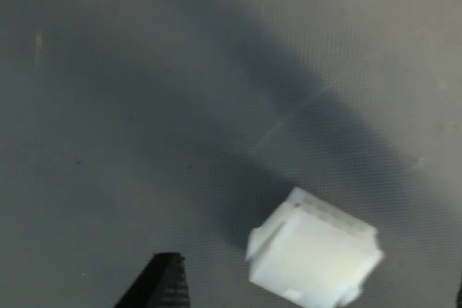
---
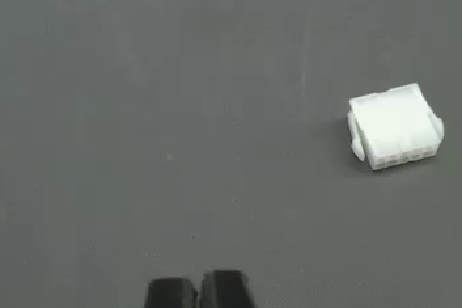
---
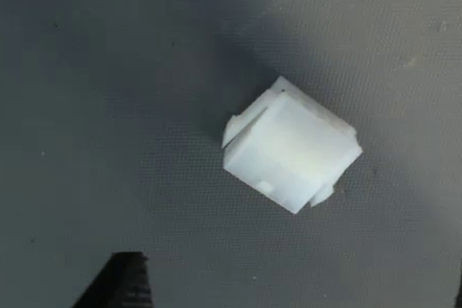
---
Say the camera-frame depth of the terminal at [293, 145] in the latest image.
14.6 centimeters.

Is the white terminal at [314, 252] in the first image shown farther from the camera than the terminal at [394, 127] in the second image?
No.

